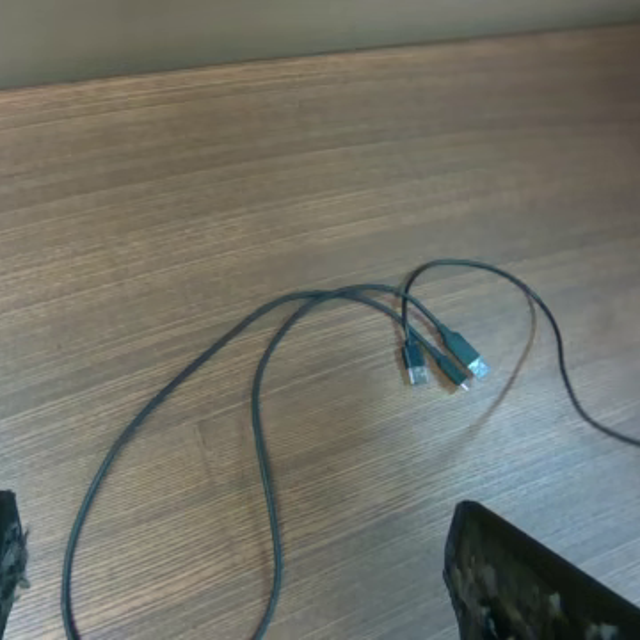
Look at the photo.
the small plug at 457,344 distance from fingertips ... 392 millimetres
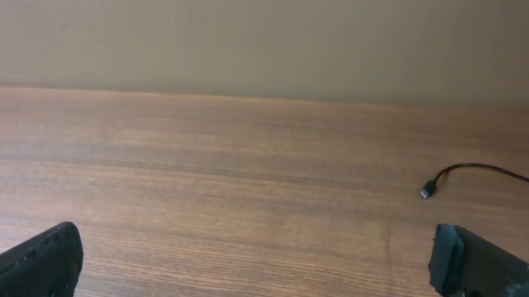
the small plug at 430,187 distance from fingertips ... 366 millimetres
